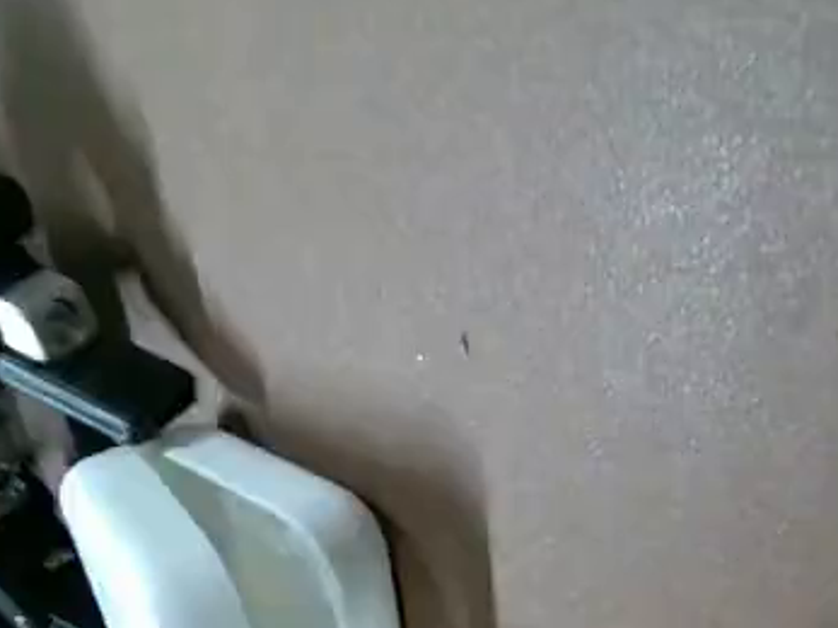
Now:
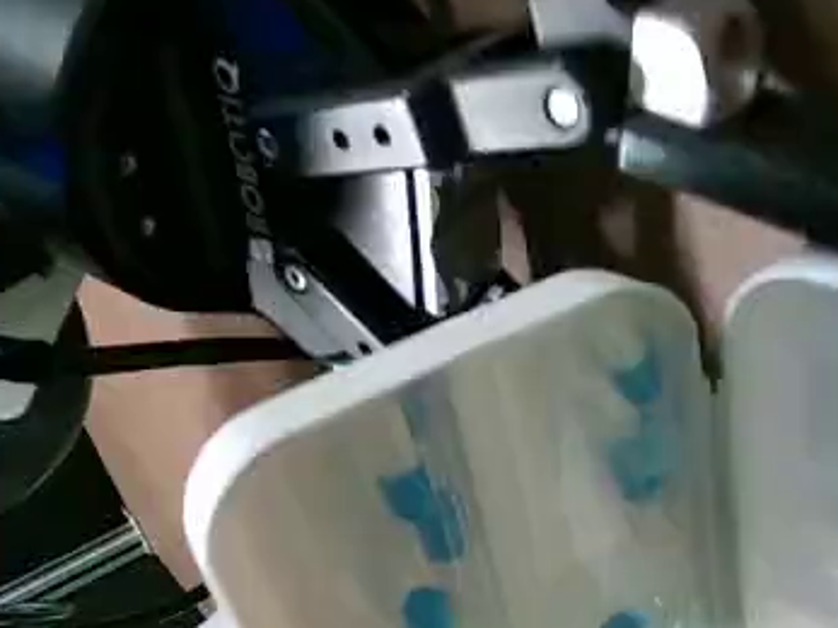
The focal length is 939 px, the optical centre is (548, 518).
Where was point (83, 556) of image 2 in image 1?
out of view
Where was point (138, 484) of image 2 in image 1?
out of view
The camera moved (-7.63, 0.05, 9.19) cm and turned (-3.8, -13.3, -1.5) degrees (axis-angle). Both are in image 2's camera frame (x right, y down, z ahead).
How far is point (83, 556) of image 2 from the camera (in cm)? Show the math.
Same point in image 1: out of view, so can't triangulate
Depth ≈ 131.3 cm
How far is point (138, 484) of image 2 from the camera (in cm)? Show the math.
Same point in image 1: out of view, so can't triangulate
Depth ≈ 102.7 cm
